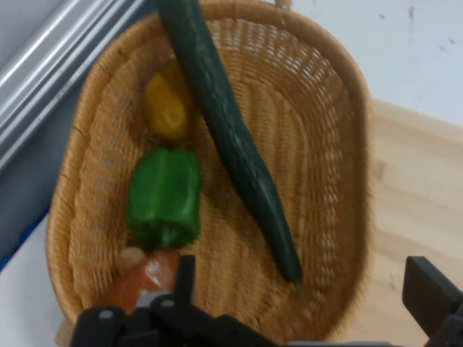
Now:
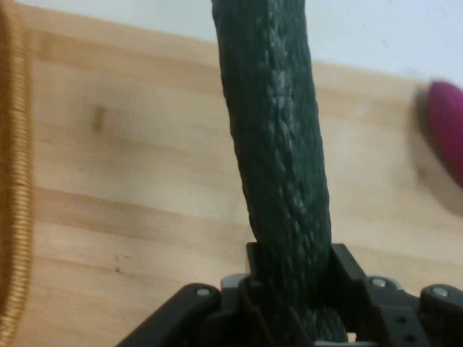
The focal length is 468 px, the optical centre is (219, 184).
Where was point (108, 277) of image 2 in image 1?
[383, 289]
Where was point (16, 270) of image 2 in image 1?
[368, 252]
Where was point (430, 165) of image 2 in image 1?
out of view
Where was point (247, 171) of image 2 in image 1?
out of view
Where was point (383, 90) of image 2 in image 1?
out of view
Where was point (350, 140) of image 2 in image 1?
out of view
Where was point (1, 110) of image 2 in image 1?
[318, 153]
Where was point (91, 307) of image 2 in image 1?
[370, 310]
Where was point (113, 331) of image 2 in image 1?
[386, 332]
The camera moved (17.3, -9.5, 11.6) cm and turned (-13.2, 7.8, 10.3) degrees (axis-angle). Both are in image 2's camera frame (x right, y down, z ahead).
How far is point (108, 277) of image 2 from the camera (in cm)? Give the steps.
In image 1: (383, 289)
Lens distortion: small
With the camera's turn undone = (383, 289) rotated by (13.2, -7.8, -10.3) degrees = (318, 154)
Disparity in x = 318 - 108 = 210 px
Pixels from centre = 318 - 219 = 99 px
Depth = (focal length * move right - pixels from centre * move ahead) / disparity = (468 * 17.3 - 99 * 11.6) / 210 = (8096.4 - 1148.4) / 210 = 6948 / 210 = 33.1 cm
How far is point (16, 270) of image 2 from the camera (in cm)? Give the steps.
In image 1: (368, 252)
Lens distortion: small
With the camera's turn undone = (368, 252) rotated by (13.2, -7.8, -10.3) degrees = (300, 122)
Disparity in x = 300 - 16 = 284 px
Pixels from centre = 300 - 219 = 81 px
Depth = (focal length * move right - pixels from centre * move ahead) / disparity = (468 * 17.3 - 81 * 11.6) / 284 = (8096.4 - 939.6) / 284 = 7156.8 / 284 = 25.2 cm
